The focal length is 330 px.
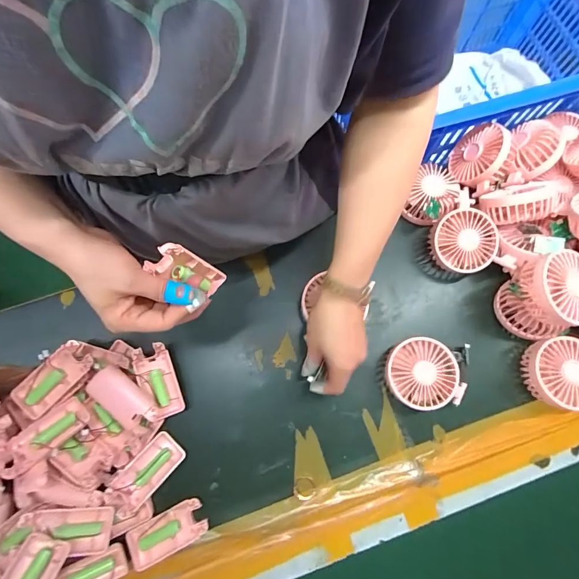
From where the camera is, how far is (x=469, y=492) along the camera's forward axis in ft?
1.37

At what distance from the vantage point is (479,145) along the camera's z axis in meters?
0.48

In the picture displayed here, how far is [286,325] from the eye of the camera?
1.596 feet

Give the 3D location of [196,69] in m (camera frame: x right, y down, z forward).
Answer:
(-0.048, -0.113, 0.167)

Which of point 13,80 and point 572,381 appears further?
point 572,381

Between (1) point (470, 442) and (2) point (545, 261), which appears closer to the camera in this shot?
(2) point (545, 261)

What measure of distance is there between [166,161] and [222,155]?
36mm

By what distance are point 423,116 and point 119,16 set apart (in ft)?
0.80

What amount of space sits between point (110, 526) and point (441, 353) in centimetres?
45.3

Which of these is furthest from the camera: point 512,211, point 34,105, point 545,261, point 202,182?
point 512,211

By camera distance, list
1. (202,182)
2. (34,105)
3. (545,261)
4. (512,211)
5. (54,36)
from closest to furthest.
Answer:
(54,36) < (34,105) < (202,182) < (545,261) < (512,211)

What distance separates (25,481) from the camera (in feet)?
1.23

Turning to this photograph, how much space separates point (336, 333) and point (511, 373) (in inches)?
11.01

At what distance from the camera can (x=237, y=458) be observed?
1.468 feet

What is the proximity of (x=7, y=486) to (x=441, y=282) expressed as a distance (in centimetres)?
61.1

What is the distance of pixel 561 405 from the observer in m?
0.42

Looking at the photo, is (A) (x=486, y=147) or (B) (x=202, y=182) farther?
(A) (x=486, y=147)

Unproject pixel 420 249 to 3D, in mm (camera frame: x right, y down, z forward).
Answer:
(200, -62, 511)

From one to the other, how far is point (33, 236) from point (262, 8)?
247 millimetres

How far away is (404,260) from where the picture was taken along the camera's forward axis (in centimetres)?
50.0

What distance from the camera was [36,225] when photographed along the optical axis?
26.7 centimetres

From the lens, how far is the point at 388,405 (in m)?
0.46

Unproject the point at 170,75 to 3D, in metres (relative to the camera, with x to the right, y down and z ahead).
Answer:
(-0.062, -0.113, 0.171)
